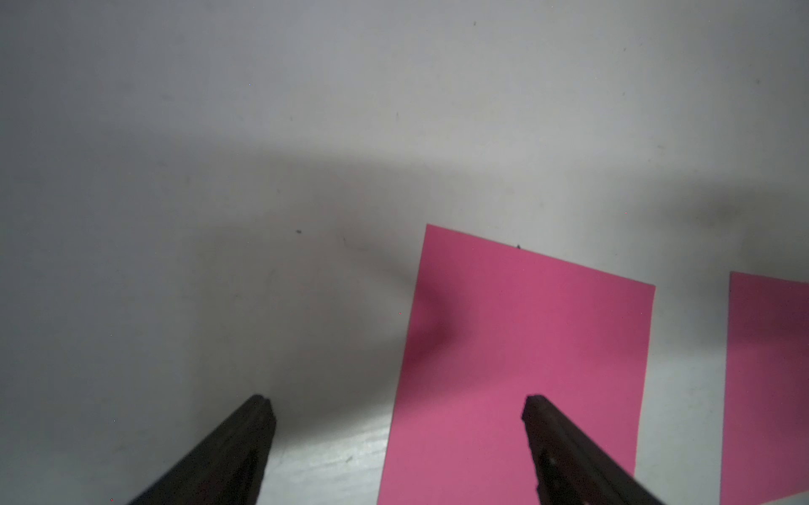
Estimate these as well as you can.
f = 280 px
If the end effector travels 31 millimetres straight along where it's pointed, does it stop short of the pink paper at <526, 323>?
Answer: Yes.
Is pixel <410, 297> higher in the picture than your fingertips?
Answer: Yes.
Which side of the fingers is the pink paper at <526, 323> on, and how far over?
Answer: Right: 60 millimetres.
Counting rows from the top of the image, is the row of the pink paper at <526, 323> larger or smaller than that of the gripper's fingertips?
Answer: Smaller.
